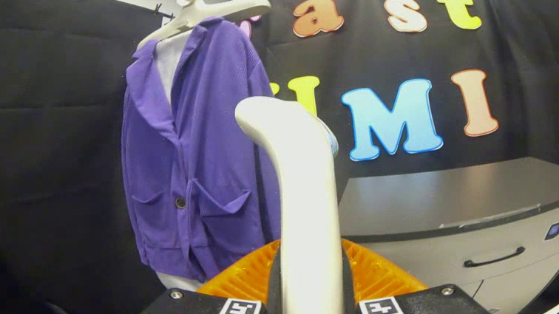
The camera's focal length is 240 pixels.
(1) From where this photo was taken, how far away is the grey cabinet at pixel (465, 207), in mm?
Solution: 315 mm.
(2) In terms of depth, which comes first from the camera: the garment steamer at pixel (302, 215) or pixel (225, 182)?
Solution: The garment steamer at pixel (302, 215).
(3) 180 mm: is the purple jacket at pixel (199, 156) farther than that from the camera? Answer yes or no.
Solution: Yes.
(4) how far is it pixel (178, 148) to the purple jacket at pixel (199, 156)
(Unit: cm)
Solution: 4.5 cm.
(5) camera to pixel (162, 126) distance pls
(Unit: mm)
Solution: 405 mm.
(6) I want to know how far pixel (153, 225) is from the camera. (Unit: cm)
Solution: 45.9 cm.
